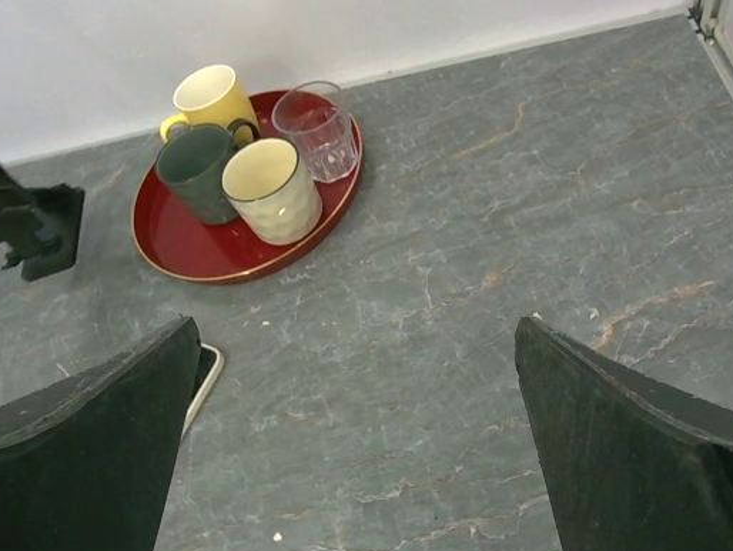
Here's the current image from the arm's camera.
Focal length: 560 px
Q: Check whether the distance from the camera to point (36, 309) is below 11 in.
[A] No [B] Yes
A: A
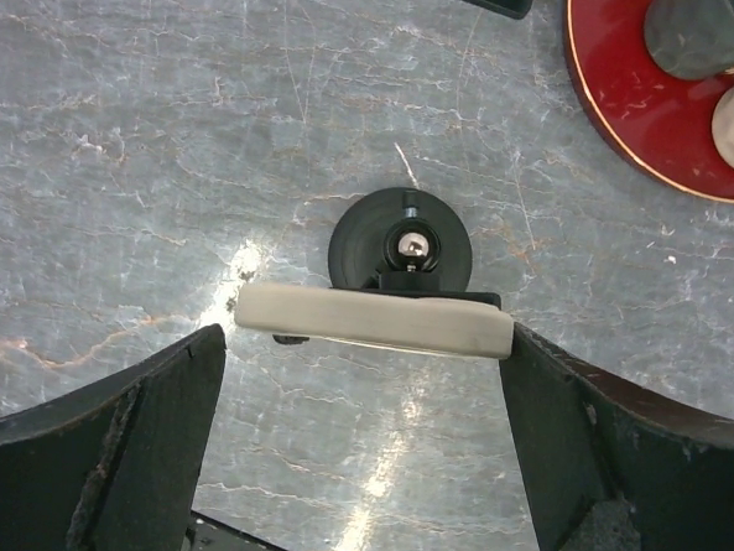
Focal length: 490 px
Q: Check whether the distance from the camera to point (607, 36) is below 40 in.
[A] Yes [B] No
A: A
